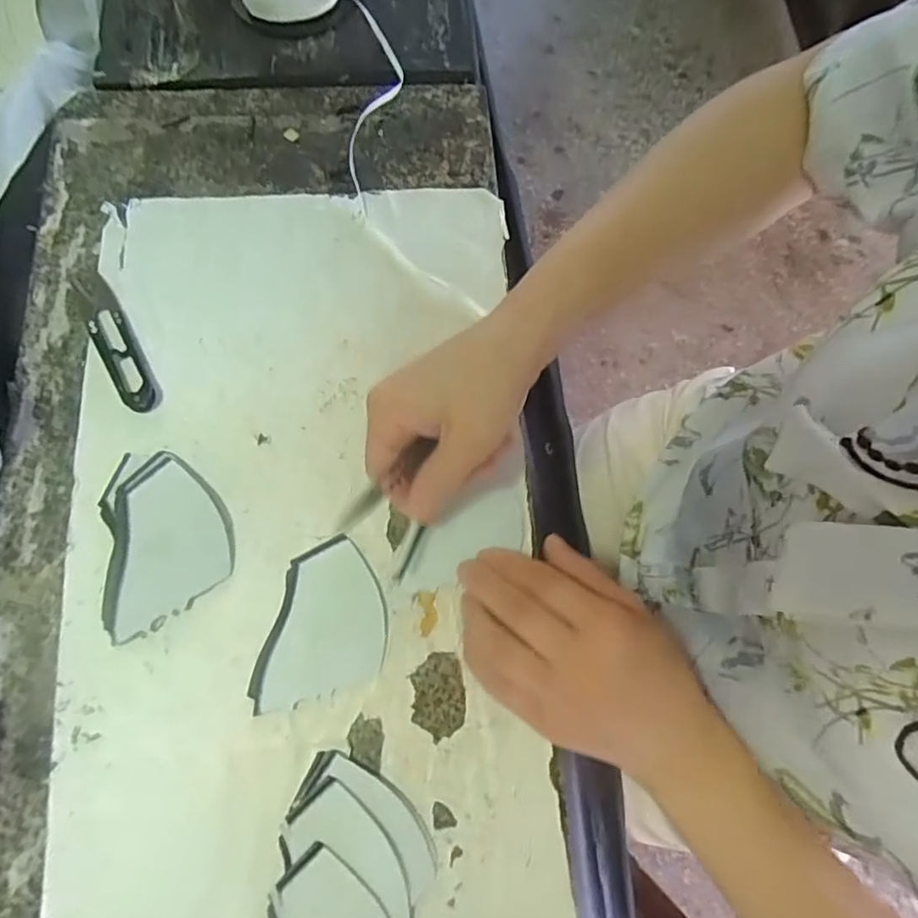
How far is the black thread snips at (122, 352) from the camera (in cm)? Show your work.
Endpoints: (84, 275), (148, 413)
Actual size ~ 9.2 cm
Size in the image = sqrt((148 - 84)**2 + (413 - 275)**2) = 152 px
Focal length ~ 600 px
Distance from the camera = focal length * actual size / size in the image = 600 * 9.2 / 152 = 36.3 cm
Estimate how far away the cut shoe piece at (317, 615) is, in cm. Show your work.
Endpoints: (346, 536), (286, 711)
Actual size ~ 9.9 cm
Size in the image = sqrt((346 - 286)**2 + (711 - 536)**2) = 185 px
Distance from the camera = focal length * actual size / size in the image = 600 * 9.9 / 185 = 32.1 cm
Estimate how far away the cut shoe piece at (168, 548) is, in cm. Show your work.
Endpoints: (128, 453), (128, 642)
Actual size ~ 10.4 cm
Size in the image = 642 - 453 = 189 px
Distance from the camera = focal length * actual size / size in the image = 600 * 10.4 / 189 = 33.0 cm
